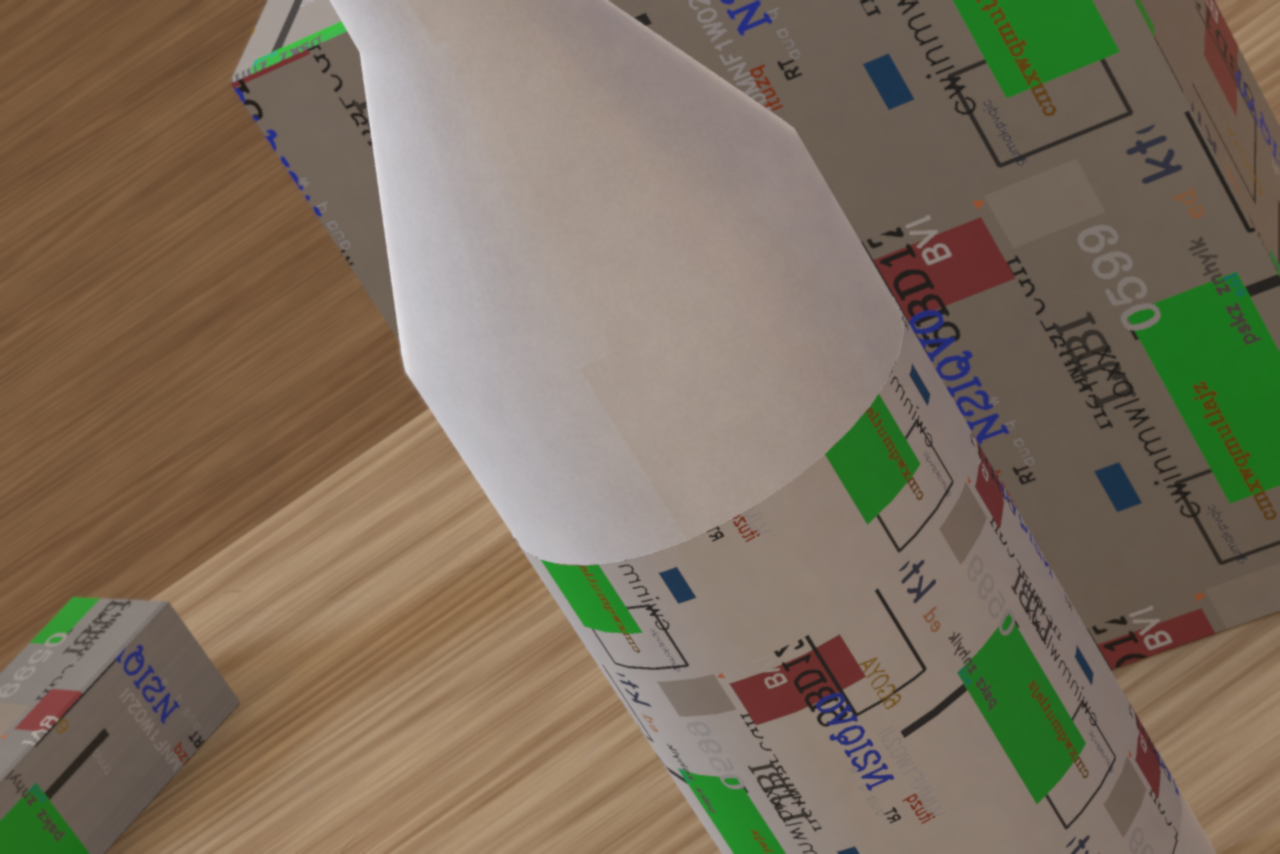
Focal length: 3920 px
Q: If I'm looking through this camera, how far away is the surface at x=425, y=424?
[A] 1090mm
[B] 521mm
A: [A]
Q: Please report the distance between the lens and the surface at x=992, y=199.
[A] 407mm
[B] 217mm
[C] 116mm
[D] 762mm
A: [D]
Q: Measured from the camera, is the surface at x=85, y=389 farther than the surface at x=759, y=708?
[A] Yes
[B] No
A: [A]
